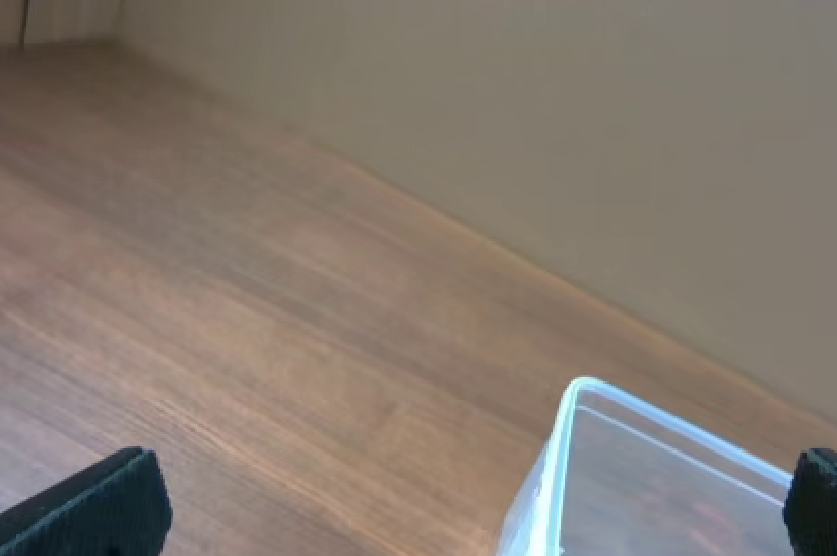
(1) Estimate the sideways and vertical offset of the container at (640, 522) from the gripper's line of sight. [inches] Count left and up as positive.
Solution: (-4, -9)
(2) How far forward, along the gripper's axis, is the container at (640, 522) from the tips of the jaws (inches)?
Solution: 8
